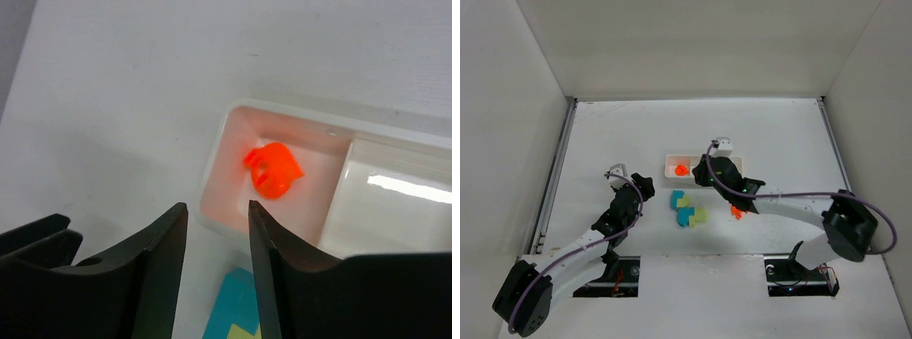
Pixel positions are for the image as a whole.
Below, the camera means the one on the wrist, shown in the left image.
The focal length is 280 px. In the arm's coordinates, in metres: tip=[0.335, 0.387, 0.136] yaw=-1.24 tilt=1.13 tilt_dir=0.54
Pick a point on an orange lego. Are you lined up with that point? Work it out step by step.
Orange lego: at (274, 170)
Spot straight below the gripper: (270, 216)
Offset right in the image ≈ 0.010 m
Offset up in the image ≈ 0.037 m
Image right, in the arm's axes = (cos(yaw), sin(yaw)) = (cos(-1.24), sin(-1.24)) = (0.325, -0.946)
Image up, in the arm's axes = (-sin(yaw), cos(yaw)) = (0.946, 0.325)
Move = offset right × image right + offset up × image up = 0.010 × (0.325, -0.946) + 0.037 × (0.946, 0.325) = (0.038, 0.003) m
New position = tip + move = (0.335, 0.387) + (0.038, 0.003) = (0.373, 0.390) m
Distance to move = √(0.038² + 0.003²) = 0.038 m
Lined up (within 0.02 m)? 0.038 ≥ 0.02, so no
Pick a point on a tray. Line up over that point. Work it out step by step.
Tray: at (213, 170)
Spot straight below the gripper: (270, 216)
Offset right in the image ≈ -0.025 m
Offset up in the image ≈ 0.031 m
Image right, in the arm's axes = (cos(yaw), sin(yaw)) = (cos(-1.24), sin(-1.24)) = (0.325, -0.946)
Image up, in the arm's axes = (-sin(yaw), cos(yaw)) = (0.946, 0.325)
Move = offset right × image right + offset up × image up = -0.025 × (0.325, -0.946) + 0.031 × (0.946, 0.325) = (0.021, 0.034) m
New position = tip + move = (0.335, 0.387) + (0.021, 0.034) = (0.356, 0.421) m
Distance to move = √(0.021² + 0.034²) = 0.040 m
Lined up already (within 0.02 m)? 0.040 ≥ 0.02, so no
